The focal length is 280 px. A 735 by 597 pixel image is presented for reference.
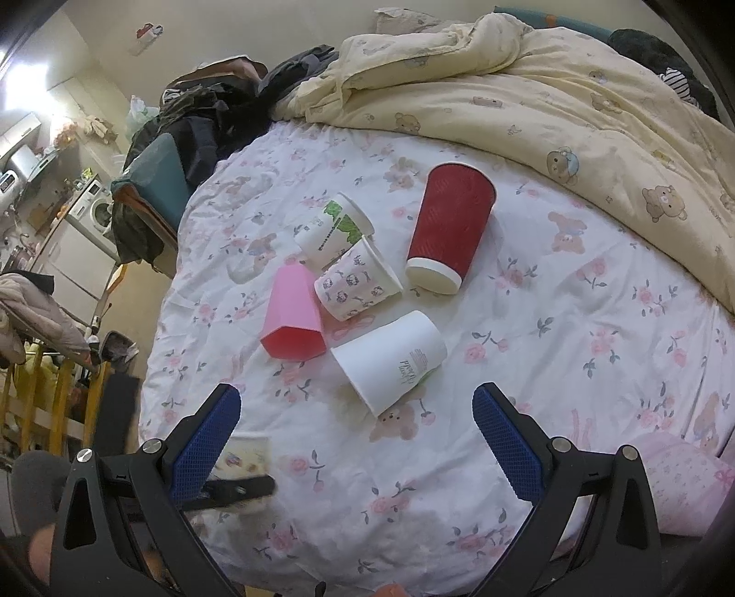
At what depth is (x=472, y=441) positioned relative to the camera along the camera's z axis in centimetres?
19.7

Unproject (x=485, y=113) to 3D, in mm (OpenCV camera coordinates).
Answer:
(197, -293, 325)

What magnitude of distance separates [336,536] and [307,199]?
0.470 metres

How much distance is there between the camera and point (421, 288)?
29.8 centimetres

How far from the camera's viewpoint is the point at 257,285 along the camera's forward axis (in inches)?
15.07

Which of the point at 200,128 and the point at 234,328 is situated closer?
the point at 234,328

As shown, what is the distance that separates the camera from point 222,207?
55.2 centimetres

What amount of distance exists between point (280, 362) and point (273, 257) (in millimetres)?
169

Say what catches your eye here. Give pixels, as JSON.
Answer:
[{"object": "cream duvet", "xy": [551, 92]}]

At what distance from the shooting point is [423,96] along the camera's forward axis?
1.294ft

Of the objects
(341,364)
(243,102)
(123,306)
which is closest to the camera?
(341,364)

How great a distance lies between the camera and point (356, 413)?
0.251 metres

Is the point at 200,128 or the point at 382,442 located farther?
the point at 200,128

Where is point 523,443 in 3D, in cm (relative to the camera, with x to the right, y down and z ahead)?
(5.0, 4.1, 6.6)

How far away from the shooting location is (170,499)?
4.5 cm

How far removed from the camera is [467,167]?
0.261 m

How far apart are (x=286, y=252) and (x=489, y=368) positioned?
0.307 metres

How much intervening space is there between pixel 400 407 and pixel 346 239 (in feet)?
0.645
